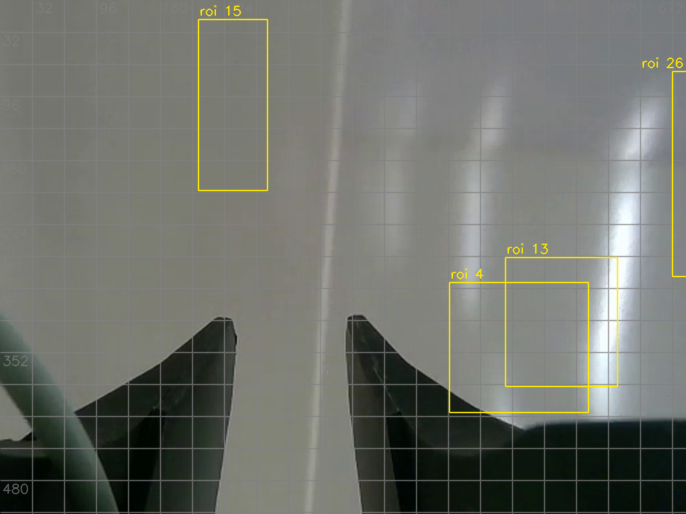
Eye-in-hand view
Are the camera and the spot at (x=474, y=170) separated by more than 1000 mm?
Nope.
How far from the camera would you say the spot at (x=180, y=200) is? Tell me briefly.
550 mm from the camera.
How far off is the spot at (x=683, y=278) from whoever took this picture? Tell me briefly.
Somewhere near 562 mm.
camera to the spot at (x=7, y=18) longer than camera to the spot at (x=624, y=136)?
Nope.
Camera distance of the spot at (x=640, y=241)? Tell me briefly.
About 580 mm.
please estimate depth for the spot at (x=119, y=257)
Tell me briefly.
About 551 mm.
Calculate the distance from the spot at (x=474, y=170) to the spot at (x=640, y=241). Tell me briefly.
Somewhere around 187 mm.
